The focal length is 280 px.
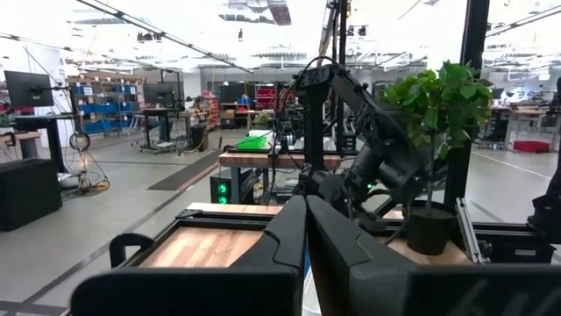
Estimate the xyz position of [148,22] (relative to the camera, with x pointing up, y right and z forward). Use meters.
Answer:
(2.314, -2.246, 4.726)

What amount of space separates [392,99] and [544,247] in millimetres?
556

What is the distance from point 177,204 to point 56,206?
1.250m

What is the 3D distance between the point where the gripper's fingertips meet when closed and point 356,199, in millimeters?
548

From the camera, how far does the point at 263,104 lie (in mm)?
5441

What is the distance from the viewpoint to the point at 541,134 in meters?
5.012

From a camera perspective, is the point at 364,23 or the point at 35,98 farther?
the point at 364,23

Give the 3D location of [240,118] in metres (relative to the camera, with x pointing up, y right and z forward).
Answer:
(0.816, -0.823, 5.620)

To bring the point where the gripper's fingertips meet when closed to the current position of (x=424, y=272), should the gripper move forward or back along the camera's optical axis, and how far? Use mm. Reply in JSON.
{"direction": "back", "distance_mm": 74}

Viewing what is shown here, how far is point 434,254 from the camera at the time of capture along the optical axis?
654 millimetres

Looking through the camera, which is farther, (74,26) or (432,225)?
(74,26)

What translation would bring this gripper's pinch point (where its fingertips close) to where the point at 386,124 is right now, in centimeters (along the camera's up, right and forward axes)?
(9.4, 20.6, 48.0)

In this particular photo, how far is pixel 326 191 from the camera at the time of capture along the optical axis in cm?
69.3

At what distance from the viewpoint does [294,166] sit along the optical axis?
69.45 inches

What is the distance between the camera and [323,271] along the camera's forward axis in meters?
0.080

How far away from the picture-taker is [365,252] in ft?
0.207

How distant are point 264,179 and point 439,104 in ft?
7.406

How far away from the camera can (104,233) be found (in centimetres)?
250.4

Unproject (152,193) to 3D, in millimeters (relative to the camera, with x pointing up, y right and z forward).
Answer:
(-410, -1595, 3488)

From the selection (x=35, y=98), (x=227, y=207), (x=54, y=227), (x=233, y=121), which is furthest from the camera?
(x=233, y=121)

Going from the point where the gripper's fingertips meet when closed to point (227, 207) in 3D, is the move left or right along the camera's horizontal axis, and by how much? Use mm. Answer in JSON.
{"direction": "left", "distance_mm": 188}

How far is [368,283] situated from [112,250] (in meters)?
0.744

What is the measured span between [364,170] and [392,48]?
4872 mm

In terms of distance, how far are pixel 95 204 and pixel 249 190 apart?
194.9cm

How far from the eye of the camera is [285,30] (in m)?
5.066

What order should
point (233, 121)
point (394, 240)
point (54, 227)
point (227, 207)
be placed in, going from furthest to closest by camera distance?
1. point (233, 121)
2. point (54, 227)
3. point (227, 207)
4. point (394, 240)
